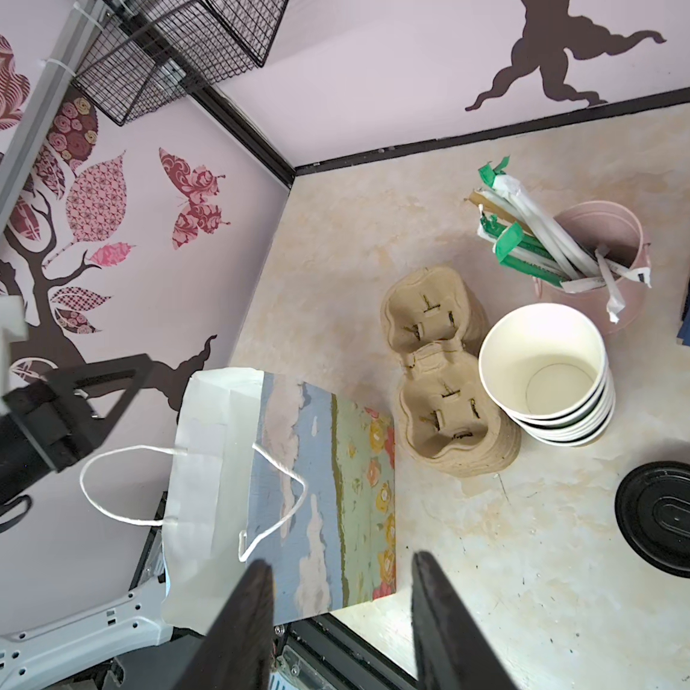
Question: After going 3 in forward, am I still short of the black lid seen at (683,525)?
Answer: yep

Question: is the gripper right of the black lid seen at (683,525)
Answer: nope

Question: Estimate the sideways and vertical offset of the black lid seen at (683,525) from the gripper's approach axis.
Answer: right: 12.0 in, down: 8.2 in

